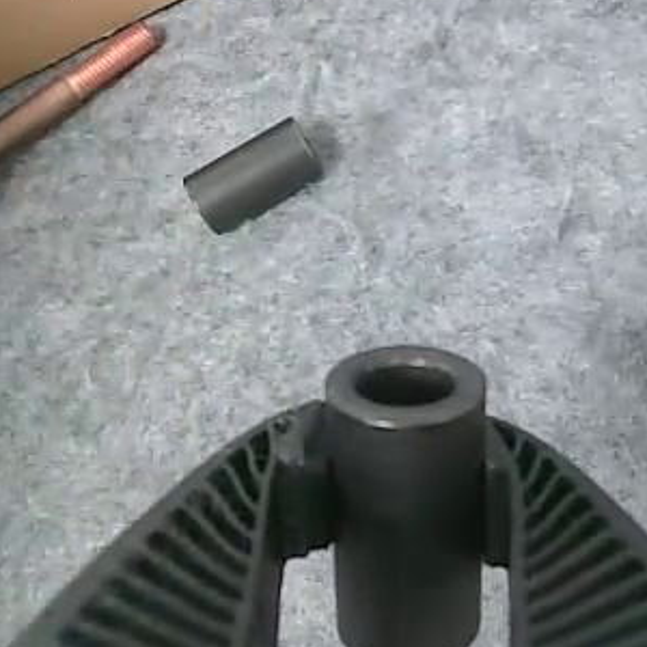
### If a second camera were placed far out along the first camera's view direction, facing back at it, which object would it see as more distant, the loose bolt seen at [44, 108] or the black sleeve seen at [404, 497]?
the black sleeve

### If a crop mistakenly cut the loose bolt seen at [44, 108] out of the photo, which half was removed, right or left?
left

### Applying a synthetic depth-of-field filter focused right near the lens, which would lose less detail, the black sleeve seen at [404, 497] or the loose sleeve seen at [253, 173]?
the black sleeve

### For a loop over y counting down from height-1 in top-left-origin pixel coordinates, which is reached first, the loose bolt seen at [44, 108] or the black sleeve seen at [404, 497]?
the black sleeve

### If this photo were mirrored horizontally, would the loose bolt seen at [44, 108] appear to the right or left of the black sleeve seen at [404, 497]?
right

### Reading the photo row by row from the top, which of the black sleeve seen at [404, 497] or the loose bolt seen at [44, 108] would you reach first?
the loose bolt

